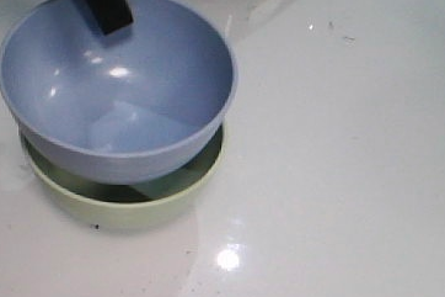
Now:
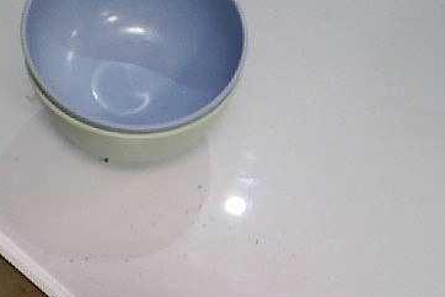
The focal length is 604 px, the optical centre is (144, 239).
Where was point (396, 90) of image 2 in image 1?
[376, 158]
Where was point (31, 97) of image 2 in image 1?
[24, 166]
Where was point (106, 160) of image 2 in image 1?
[96, 227]
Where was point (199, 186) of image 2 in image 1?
[188, 252]
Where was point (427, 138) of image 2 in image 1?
[407, 204]
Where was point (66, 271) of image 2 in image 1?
out of view
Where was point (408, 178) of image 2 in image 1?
[391, 243]
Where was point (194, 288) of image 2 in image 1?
out of view
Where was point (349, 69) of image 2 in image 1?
[331, 138]
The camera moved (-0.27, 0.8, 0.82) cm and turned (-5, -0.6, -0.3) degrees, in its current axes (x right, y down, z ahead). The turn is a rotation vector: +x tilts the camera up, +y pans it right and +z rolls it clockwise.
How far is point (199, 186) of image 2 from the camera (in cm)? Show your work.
Match in image 1: (188, 252)
Lens distortion: small
Without the rotation = (188, 252) rotated by (5, 0.6, 0.3) degrees = (195, 199)
Shift in y = 199 − 186 = 13 px
Pixels from centre = 199 − 239 = -40 px
Depth = (focal length × move down − pixels from centre × move ahead) ÷ shift = (604 × 0.8 − (-40) × 0.82) ÷ 13 = (483.2 − (-32.8)) ÷ 13 = 516 ÷ 13 = 39.7 cm
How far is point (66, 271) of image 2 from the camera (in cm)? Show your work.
Match in image 1: out of view, so can't triangulate
Estimated depth ≈ 36.6 cm
